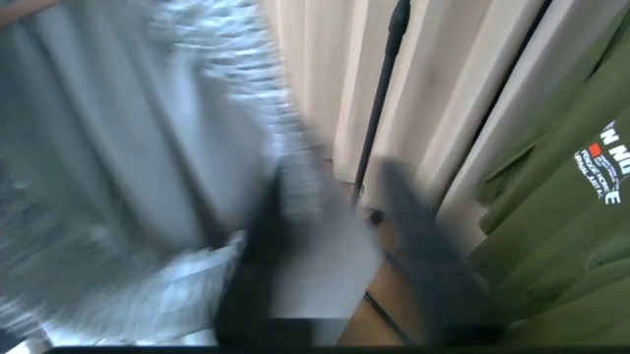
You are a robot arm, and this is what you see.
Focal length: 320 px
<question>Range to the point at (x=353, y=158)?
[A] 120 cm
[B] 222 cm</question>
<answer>A</answer>
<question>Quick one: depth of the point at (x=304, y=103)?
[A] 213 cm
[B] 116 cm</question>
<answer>B</answer>
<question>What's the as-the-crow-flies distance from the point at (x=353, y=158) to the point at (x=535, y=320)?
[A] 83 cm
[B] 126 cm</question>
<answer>A</answer>
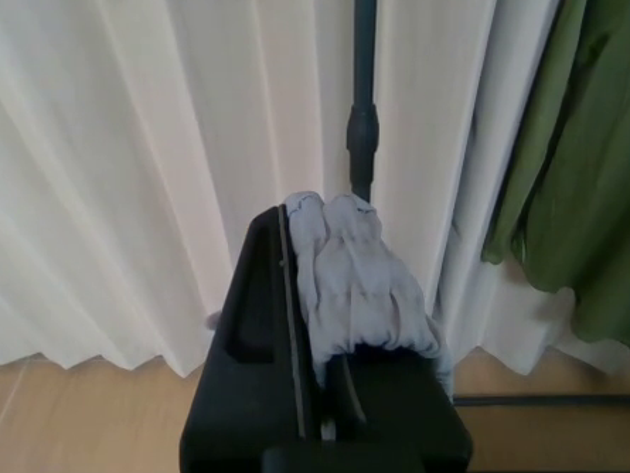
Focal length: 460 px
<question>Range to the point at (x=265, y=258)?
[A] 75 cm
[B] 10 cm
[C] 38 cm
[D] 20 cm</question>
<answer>B</answer>
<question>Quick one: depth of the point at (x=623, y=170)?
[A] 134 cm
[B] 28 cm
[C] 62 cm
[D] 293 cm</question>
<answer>C</answer>
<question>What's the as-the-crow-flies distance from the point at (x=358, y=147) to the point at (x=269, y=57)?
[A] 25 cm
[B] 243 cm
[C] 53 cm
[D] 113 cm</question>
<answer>A</answer>
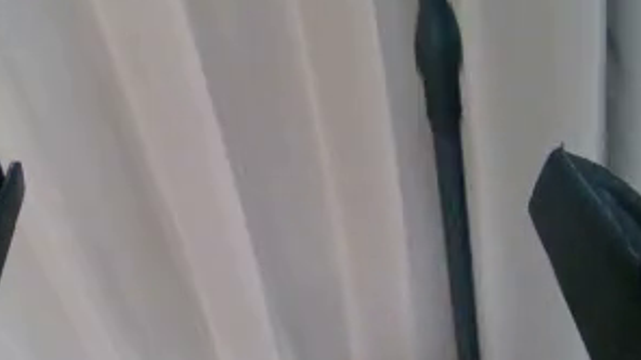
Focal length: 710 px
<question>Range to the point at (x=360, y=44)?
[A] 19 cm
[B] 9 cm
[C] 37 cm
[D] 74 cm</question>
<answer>D</answer>
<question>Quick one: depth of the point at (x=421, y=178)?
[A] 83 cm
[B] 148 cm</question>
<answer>A</answer>
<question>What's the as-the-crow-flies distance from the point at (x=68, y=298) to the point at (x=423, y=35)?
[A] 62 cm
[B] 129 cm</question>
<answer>A</answer>
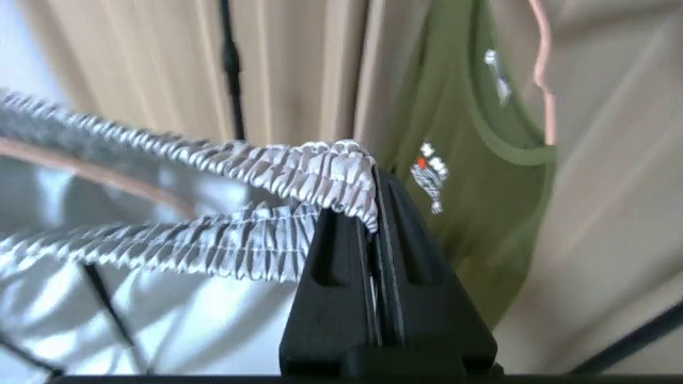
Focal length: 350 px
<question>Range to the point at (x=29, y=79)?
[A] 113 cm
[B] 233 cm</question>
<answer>A</answer>
